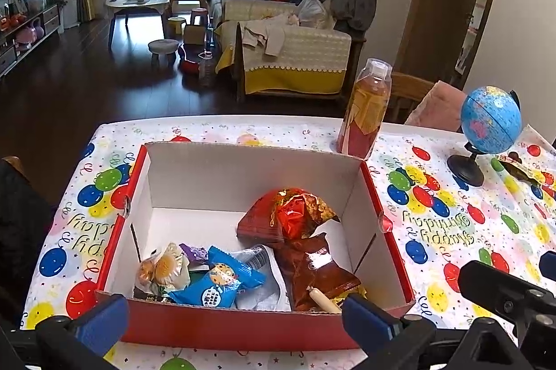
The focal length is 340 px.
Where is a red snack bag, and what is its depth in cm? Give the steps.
Pixel: (285, 214)
Edges: (281, 189), (288, 239)
Span in pixels = sqrt((288 - 281)^2 + (239 - 189)^2) = 50 px
Physical span ≈ 5.9 cm
Depth = focal length * physical span / span in pixels = 340 * 5.9 / 50 = 40.1 cm
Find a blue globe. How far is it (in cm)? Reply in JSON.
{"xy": [491, 123], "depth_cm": 47.8}
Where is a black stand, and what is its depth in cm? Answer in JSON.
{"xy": [463, 167], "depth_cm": 60.3}
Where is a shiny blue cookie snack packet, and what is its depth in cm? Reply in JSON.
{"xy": [228, 275], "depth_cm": 33.7}
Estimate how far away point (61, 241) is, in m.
0.41
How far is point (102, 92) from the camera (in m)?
2.25
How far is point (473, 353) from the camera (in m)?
0.07
